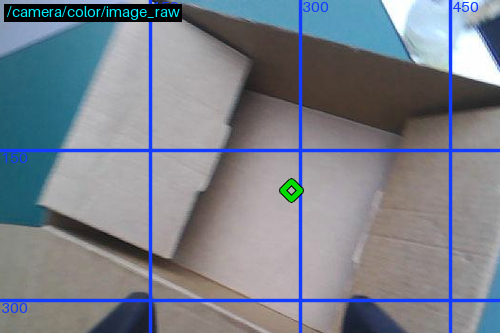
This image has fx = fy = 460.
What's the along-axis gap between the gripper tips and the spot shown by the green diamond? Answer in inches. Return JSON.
{"result_in": 11.2}

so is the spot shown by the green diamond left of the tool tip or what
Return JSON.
{"result": false}

